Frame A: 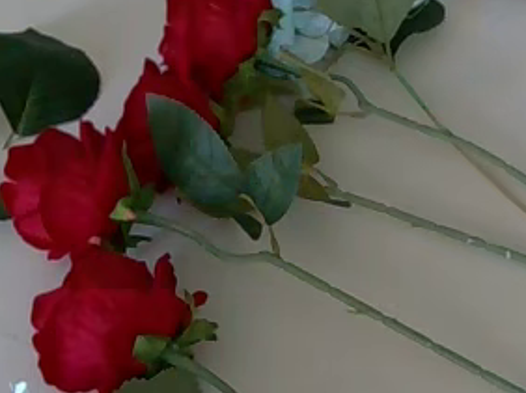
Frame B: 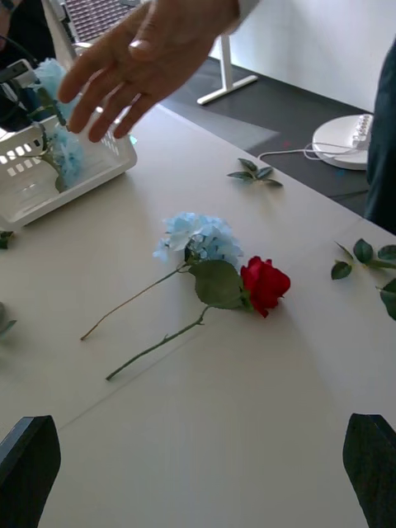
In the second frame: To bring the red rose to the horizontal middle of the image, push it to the left.
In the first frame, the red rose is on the left.
